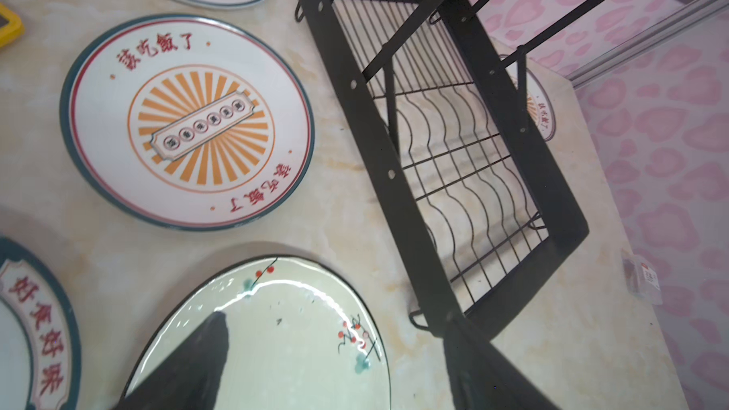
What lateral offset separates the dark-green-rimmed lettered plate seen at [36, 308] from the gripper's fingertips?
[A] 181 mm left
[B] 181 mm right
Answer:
A
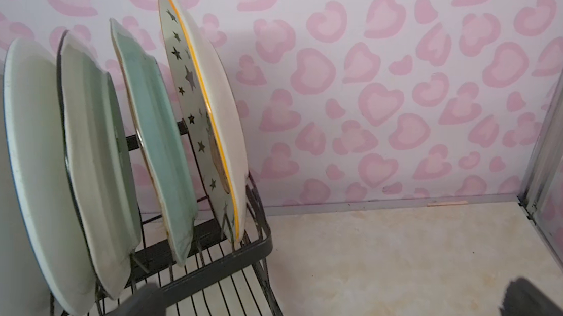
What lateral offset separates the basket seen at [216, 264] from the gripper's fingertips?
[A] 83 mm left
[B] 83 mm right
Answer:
A
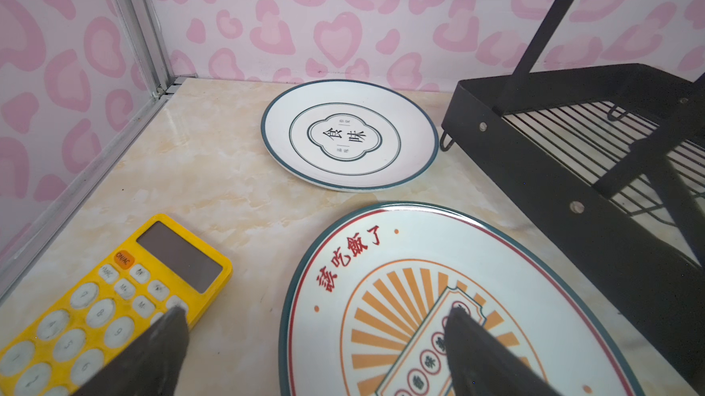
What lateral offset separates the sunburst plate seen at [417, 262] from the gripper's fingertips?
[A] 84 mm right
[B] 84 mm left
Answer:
A
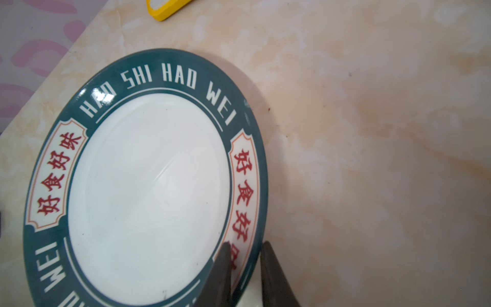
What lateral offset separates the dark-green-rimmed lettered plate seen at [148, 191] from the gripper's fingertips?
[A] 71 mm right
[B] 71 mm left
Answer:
B
